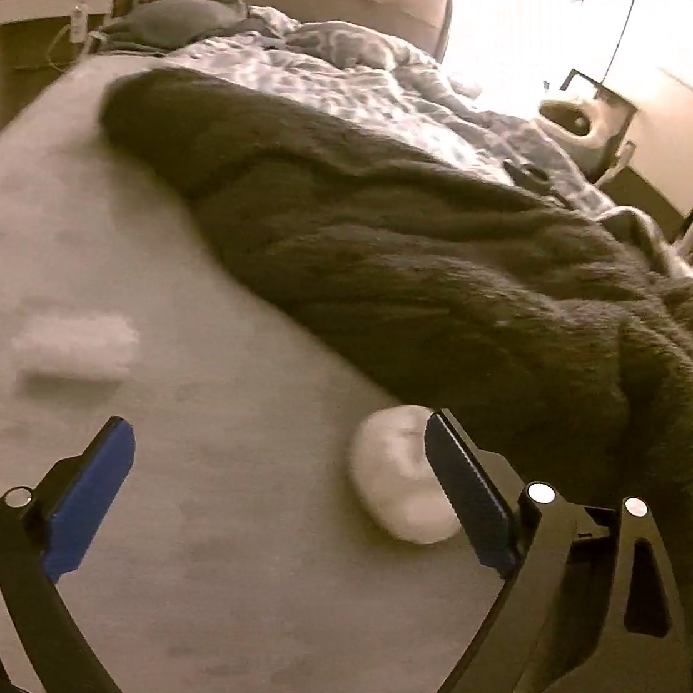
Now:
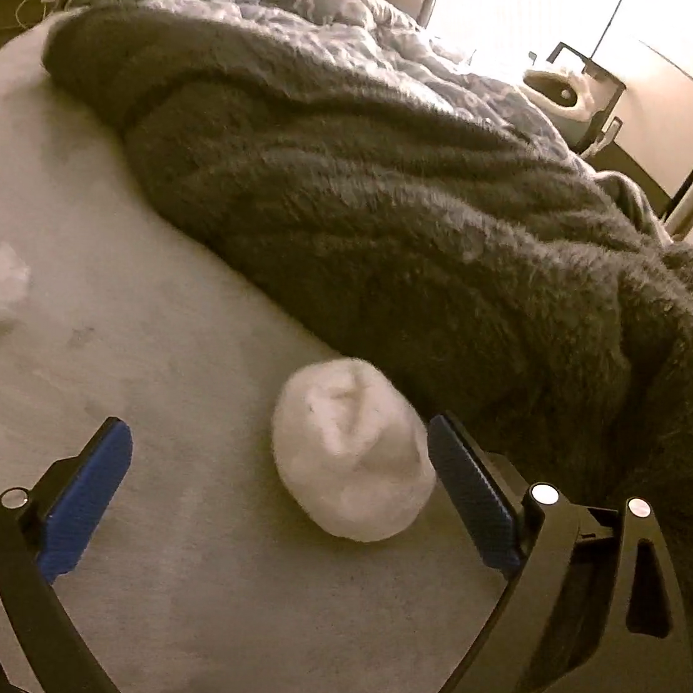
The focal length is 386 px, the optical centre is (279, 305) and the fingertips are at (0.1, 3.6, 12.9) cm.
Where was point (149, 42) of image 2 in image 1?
[217, 117]
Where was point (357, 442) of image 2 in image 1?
[422, 467]
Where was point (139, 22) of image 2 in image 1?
[202, 95]
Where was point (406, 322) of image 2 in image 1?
[450, 374]
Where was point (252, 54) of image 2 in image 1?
[310, 132]
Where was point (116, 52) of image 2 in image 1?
[184, 123]
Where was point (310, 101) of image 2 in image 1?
[362, 174]
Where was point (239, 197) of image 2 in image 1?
[312, 271]
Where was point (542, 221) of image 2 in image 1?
[559, 275]
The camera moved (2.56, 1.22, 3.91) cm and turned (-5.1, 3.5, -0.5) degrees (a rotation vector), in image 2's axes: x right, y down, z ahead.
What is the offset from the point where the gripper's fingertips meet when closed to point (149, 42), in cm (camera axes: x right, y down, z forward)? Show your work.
Match in image 1: (217, 117)
Lens distortion: too large to triangulate
Estimated depth ≈ 19.7 cm
Right of the camera ≈ -8.4 cm
Down from the camera ≈ -17.1 cm
Offset = (right, down, depth) - fingertips = (-8.4, -17.1, 19.7) - (0.1, 3.6, 12.9) = (-8.5, -20.7, 6.8) cm
Would the fingertips close on that exact spot? no
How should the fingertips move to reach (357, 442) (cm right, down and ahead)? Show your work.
Match in image 1: (422, 467)
Lens distortion: too large to triangulate
Estimated depth ≈ 10.7 cm
Right of the camera ≈ 2.3 cm
Down from the camera ≈ 4.0 cm
Offset = (right, down, depth) - fingertips = (2.3, 4.0, 10.7) - (0.1, 3.6, 12.9) = (2.2, 0.4, -2.2) cm
Would the fingertips close on that exact spot? maybe
